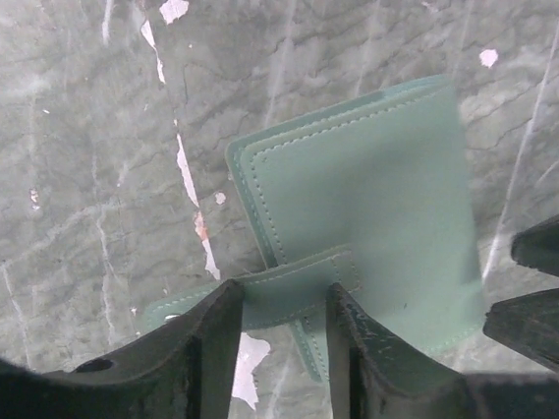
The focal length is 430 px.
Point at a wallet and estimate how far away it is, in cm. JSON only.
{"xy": [352, 179], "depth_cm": 15.6}
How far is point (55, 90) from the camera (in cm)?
12.8
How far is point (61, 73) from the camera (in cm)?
12.7
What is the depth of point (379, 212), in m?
0.16
